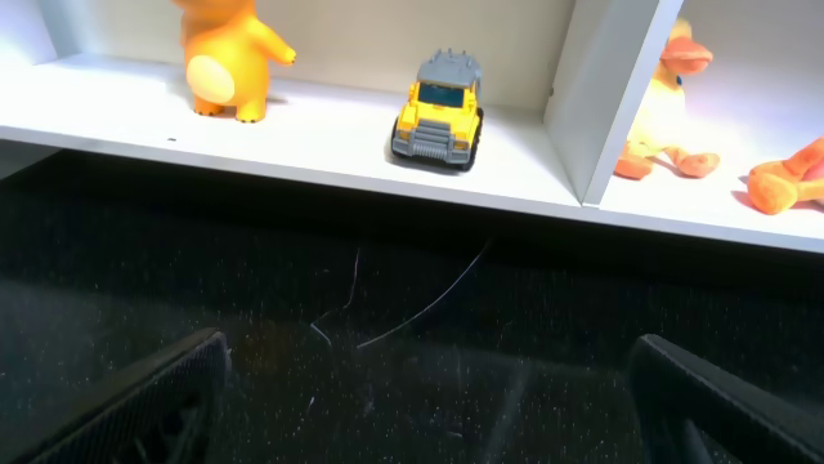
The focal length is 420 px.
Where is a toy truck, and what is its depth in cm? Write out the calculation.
Pixel: (438, 110)
Endpoints: (408, 99), (481, 117)
Size in pixels = sqrt((481 - 408)^2 + (117 - 99)^2) = 75 px
Actual size: about 5.4 cm
Depth = focal length * actual size / size in pixels = 420 * 5.4 / 75 = 30.2 cm
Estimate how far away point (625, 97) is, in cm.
26.0
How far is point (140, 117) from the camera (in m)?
0.343
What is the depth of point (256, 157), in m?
0.302
